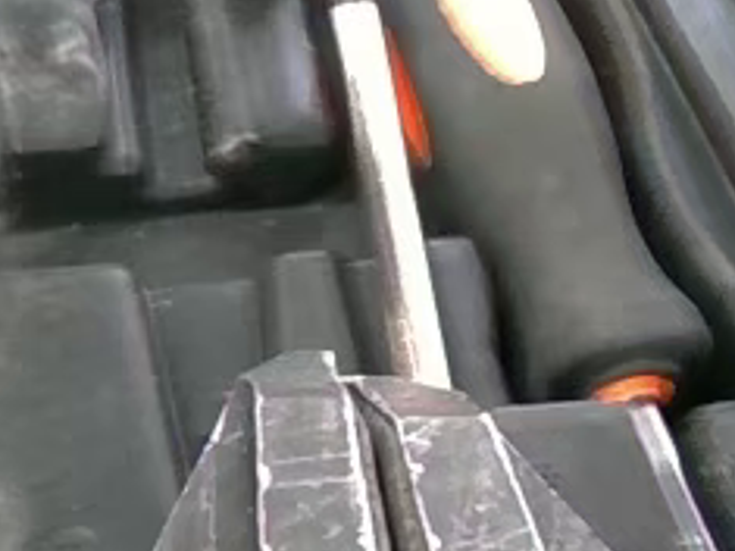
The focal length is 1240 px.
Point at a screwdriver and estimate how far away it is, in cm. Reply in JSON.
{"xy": [498, 92], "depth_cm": 14.8}
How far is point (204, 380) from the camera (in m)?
0.14
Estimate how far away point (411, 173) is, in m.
0.15
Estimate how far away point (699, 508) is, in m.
0.12
